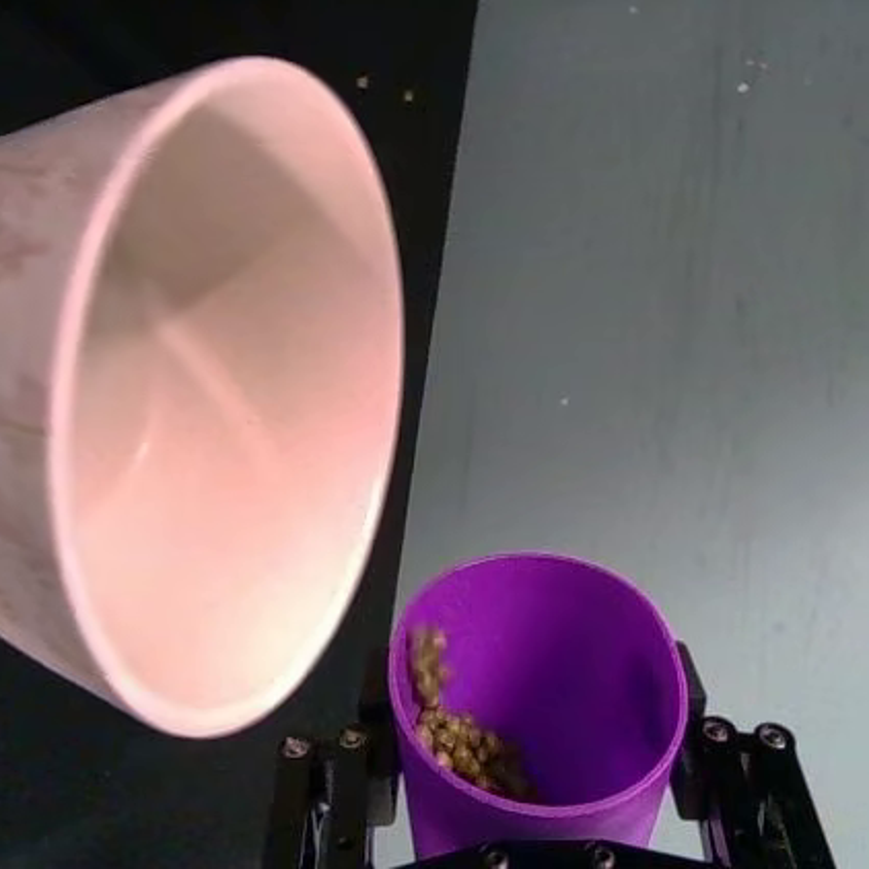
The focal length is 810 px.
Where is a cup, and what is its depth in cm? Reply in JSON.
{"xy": [112, 328], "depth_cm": 21.1}
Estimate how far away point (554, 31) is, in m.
0.840
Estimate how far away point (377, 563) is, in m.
0.434
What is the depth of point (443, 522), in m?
0.776
